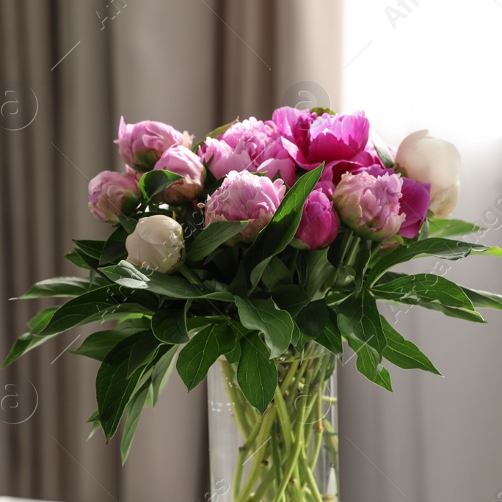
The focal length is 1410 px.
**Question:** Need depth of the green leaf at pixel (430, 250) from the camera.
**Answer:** I'd say 117.5 centimeters.

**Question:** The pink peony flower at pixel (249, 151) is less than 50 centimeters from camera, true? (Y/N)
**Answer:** N

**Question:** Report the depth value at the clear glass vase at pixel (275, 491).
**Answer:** I'd say 119.8 centimeters.

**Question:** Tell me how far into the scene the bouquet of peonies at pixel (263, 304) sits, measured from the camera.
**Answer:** Its depth is about 111.1 centimeters.

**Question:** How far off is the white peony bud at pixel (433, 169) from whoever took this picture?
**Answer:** Approximately 119.7 centimeters.

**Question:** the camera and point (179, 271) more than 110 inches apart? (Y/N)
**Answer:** N

